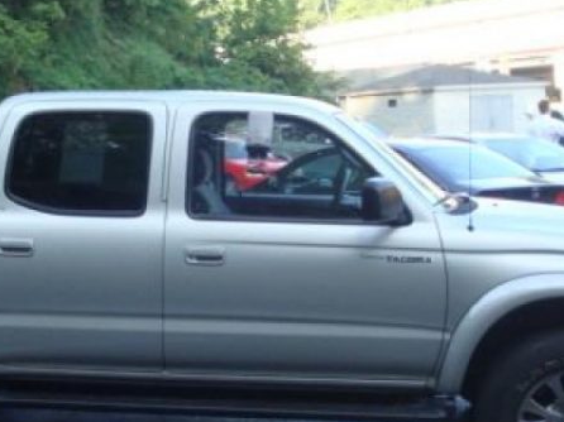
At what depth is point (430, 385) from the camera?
18.2 feet

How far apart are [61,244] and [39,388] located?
754mm

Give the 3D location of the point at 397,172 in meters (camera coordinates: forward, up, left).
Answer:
(5.63, 0.18, -0.55)

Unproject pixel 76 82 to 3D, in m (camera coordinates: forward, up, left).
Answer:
(26.01, 2.90, 4.62)

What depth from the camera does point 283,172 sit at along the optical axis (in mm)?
5694

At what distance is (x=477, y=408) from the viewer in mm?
5517

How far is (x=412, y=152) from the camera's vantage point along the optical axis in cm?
1094

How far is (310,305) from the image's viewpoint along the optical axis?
5.44 m

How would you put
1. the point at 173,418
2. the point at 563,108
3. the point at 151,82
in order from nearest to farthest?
the point at 173,418, the point at 151,82, the point at 563,108

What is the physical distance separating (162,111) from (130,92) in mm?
392

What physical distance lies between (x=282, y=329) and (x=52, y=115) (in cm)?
157

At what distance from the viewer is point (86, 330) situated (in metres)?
5.50

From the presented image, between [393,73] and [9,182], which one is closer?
[9,182]

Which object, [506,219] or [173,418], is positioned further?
[173,418]

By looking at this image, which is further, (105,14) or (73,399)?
(105,14)

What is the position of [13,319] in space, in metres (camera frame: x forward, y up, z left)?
(5.50, -0.52, 1.29)

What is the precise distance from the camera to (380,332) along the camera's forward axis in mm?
5460

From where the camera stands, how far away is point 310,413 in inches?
213

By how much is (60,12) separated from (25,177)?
20211 mm

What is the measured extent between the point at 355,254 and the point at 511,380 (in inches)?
36.0

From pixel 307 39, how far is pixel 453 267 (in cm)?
2954

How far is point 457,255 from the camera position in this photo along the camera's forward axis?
5.45 metres

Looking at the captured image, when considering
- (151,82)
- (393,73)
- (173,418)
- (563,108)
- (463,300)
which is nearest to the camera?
(463,300)
